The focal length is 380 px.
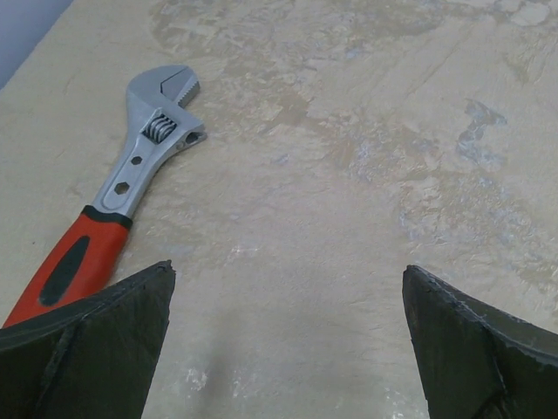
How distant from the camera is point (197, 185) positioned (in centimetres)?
24.4

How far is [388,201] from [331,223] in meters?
0.040

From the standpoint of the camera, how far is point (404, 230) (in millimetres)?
223

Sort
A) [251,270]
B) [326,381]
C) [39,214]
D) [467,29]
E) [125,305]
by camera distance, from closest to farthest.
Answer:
[125,305], [326,381], [251,270], [39,214], [467,29]

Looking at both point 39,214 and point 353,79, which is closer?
point 39,214

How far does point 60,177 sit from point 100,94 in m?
0.072

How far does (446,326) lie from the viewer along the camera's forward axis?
0.330 ft

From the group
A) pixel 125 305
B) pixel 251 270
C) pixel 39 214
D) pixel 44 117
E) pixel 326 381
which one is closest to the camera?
pixel 125 305

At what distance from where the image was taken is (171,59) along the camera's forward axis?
298mm

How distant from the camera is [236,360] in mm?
194

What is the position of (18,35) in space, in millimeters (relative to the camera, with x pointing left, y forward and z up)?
(204, 311, 137)

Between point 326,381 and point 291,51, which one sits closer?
point 326,381

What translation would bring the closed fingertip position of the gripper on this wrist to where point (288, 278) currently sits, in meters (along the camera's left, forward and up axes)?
(-0.002, 0.065, -0.013)

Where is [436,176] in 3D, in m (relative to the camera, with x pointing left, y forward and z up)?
(-0.104, 0.240, 0.022)

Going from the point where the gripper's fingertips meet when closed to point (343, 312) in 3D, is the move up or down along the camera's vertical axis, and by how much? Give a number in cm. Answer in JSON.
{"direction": "down", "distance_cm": 3.0}

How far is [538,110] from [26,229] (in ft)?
1.167

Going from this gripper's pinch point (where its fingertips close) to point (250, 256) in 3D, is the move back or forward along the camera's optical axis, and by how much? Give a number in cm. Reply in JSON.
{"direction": "forward", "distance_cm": 7.2}

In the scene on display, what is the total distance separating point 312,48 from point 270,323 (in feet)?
0.711

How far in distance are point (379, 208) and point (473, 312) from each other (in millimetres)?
142

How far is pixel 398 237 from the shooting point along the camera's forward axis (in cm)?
22.1

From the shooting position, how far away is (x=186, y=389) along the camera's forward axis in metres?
0.189

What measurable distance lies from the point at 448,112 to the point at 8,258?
0.982 ft

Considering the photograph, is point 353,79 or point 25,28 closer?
point 353,79

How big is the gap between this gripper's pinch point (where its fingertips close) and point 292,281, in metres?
0.065

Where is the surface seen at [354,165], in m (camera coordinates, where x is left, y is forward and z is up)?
(-0.050, 0.246, 0.029)

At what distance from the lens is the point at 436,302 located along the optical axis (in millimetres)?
109

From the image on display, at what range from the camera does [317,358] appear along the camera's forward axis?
19.2 cm
